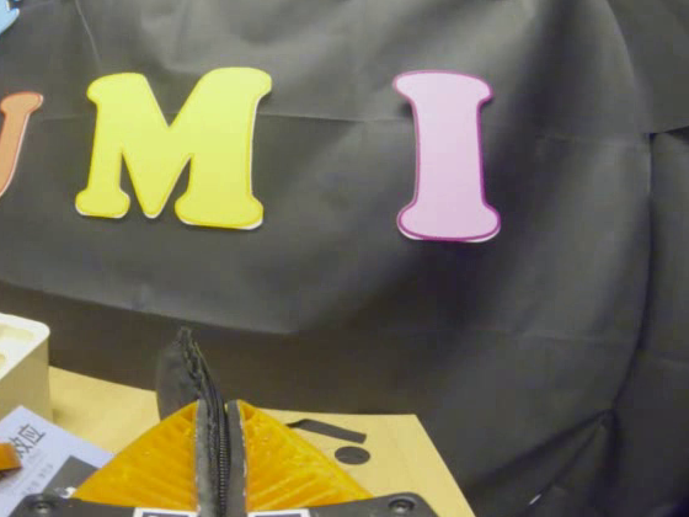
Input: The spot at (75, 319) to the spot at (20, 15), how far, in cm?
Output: 85.9
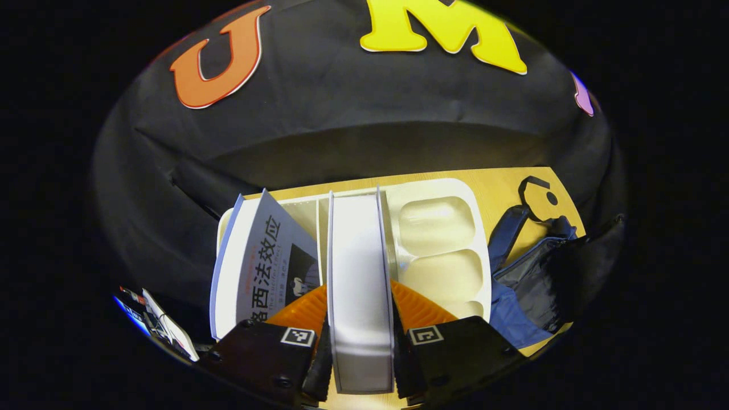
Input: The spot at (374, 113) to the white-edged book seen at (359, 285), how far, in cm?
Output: 33.6
